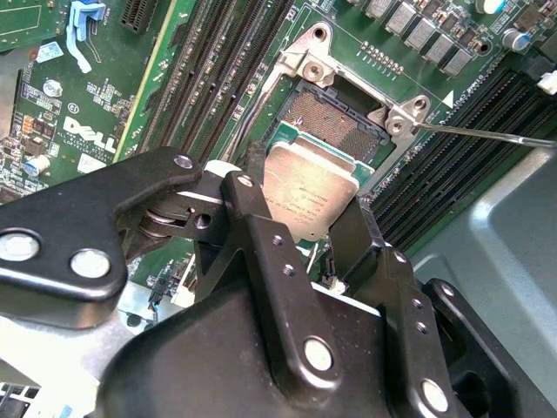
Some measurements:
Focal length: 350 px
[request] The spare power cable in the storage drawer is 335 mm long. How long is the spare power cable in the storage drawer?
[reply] The spare power cable is 335 mm long.
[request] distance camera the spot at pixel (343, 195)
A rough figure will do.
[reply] 6 inches.
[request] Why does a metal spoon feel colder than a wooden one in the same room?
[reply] Metal conducts heat away from your hand faster than wood does.
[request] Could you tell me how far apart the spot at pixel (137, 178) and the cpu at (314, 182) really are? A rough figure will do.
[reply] 3 inches.
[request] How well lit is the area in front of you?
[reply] It is brightly lit, with some glare on the shiny metal parts.
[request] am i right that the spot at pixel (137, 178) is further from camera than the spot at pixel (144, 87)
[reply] No.
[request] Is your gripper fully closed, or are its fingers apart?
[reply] Its fingers are apart.
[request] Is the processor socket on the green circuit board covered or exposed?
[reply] It is exposed.
